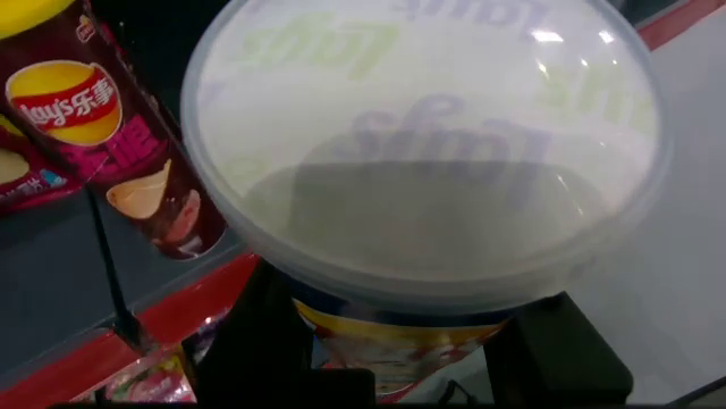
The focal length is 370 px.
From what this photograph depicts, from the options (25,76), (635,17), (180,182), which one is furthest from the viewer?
(635,17)

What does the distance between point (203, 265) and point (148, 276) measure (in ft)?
0.163

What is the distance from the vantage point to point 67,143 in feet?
0.678

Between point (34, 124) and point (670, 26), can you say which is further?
point (670, 26)

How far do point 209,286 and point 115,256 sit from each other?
101 millimetres

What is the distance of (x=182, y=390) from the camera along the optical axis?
60.9 centimetres

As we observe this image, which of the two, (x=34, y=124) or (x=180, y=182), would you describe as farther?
(x=180, y=182)

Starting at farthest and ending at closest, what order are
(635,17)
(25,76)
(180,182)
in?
(635,17)
(180,182)
(25,76)

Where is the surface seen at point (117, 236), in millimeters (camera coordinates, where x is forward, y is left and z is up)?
(341, 233, -23)

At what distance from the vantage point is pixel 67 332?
28.6cm

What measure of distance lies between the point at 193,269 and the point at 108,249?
9.8cm

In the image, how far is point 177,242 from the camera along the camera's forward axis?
0.293 metres

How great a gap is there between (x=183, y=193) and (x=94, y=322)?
0.132 metres

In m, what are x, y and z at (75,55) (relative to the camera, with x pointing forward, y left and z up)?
(0.181, 0.145, 0.079)

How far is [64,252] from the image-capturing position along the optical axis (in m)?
0.337

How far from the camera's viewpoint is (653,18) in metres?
0.461

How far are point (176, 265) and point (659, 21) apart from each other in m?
0.623

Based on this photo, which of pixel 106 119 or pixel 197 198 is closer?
pixel 106 119

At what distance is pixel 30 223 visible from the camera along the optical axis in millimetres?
363

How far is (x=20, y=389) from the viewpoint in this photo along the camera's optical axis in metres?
0.270

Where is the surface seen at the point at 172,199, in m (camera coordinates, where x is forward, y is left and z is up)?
(0.263, 0.139, 0.009)

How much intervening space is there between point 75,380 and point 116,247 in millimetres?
111

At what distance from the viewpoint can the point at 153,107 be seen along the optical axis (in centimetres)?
22.8
